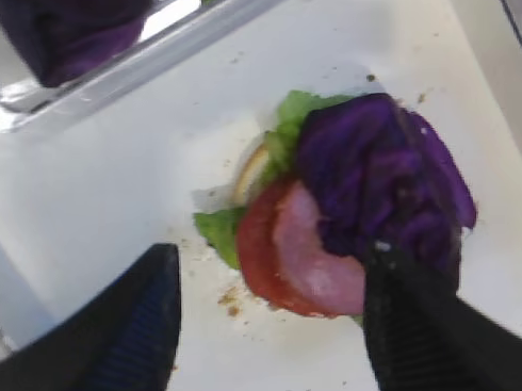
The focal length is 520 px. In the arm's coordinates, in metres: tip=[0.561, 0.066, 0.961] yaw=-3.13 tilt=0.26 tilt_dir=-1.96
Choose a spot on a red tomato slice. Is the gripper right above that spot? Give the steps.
Red tomato slice: at (260, 264)
Going straight down, the gripper lands at: (244, 193)
Error right in the image ≈ 0.005 m
Error up in the image ≈ -0.026 m
Image right, in the arm's axes = (cos(yaw), sin(yaw)) = (cos(-3.13), sin(-3.13)) = (-1.000, -0.012)
Image up, in the arm's axes = (-sin(yaw), cos(yaw)) = (0.012, -1.000)
Move = error right · image right + error up · image up = 0.005 · (-1.000, -0.012) + (-0.026) · (0.012, -1.000) = (-0.005, 0.026) m
Goal = tip + move = (0.561, 0.066) + (-0.005, 0.026) = (0.556, 0.092) m
Distance to move = √((-0.005)² + 0.026²) = 0.026 m
Lined up (within 0.02 m)? 0.026 ≥ 0.02, so no
